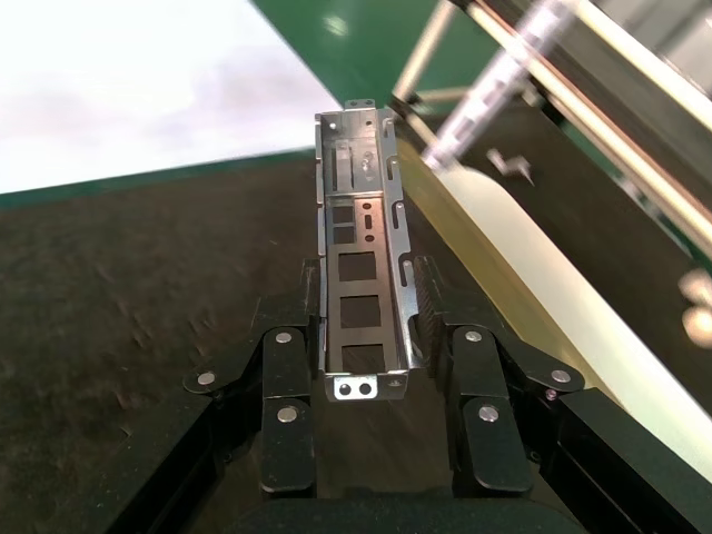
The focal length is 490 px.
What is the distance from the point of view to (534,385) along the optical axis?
10.8cm

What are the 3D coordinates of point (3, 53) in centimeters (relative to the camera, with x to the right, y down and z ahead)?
(-24.3, -14.7, 32.5)

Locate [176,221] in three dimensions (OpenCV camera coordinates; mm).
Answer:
(-107, -27, 284)

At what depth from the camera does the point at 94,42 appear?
37.5cm

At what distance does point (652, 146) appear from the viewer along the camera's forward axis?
77.9 cm

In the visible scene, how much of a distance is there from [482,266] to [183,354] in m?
0.220

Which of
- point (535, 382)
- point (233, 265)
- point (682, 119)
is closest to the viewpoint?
point (535, 382)

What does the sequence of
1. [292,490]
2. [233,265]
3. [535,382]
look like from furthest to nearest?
[233,265] > [535,382] > [292,490]

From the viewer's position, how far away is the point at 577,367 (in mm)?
335

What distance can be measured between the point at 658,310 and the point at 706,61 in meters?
0.540

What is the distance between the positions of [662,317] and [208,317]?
118.9 cm

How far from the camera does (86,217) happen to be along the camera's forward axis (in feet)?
0.855

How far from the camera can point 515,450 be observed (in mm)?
86

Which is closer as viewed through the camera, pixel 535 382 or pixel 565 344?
pixel 535 382

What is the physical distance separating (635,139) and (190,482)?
2.907 ft

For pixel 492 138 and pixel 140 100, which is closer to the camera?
pixel 140 100

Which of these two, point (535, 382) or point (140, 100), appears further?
point (140, 100)

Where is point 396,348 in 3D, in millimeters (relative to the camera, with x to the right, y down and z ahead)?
(13, 26, 152)

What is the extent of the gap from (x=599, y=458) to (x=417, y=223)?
10.92 inches

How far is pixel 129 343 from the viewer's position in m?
0.232

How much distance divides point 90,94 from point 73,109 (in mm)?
24

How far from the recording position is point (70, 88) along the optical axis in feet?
1.107

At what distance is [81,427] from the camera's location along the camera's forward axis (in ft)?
0.667
